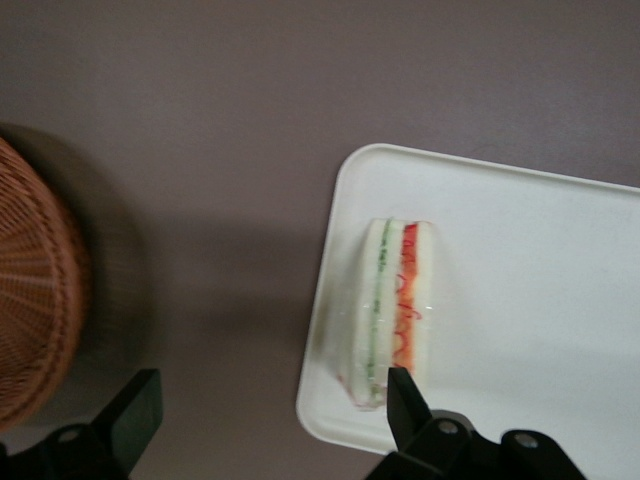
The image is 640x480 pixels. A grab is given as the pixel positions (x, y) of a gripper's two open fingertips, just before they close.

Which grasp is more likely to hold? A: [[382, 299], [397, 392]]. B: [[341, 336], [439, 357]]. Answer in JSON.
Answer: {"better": "B", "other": "slips"}

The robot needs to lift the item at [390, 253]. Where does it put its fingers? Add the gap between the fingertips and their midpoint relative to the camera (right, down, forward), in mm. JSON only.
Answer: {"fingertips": [[343, 311], [441, 326]], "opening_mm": 68, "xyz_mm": [48, 52, 271]}

